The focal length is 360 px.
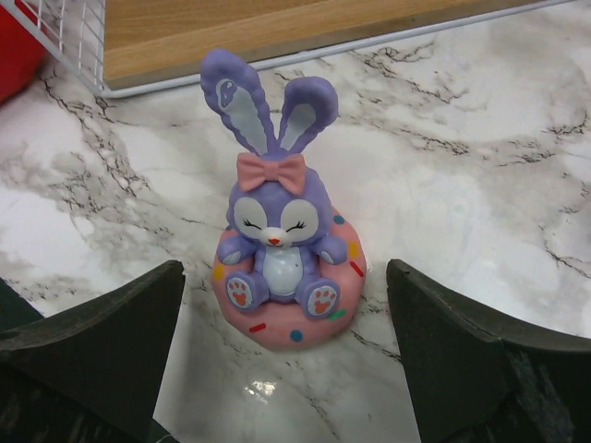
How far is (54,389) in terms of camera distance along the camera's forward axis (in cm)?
7.1

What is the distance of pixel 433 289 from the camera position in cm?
10.9

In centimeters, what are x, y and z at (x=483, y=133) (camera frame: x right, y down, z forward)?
(8.5, -4.1, 16.5)

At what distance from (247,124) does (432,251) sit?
0.095 m

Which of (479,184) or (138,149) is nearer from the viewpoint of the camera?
(479,184)

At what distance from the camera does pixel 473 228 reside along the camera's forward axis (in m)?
0.154

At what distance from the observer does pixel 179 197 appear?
17.7 centimetres

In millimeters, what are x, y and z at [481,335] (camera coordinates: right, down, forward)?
(38, 23, 75)

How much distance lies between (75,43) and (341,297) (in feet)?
0.709

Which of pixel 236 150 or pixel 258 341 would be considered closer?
pixel 258 341

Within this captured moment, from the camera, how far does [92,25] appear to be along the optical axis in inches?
8.49

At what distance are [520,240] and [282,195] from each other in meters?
0.105

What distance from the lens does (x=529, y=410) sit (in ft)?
0.199

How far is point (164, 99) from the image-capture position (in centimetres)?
19.5

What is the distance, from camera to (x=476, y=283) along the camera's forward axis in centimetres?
14.7

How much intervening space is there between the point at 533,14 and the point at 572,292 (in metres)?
0.137

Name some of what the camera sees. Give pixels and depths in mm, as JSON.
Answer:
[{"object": "purple bunny", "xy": [278, 250], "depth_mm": 128}]

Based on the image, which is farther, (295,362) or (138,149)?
(138,149)
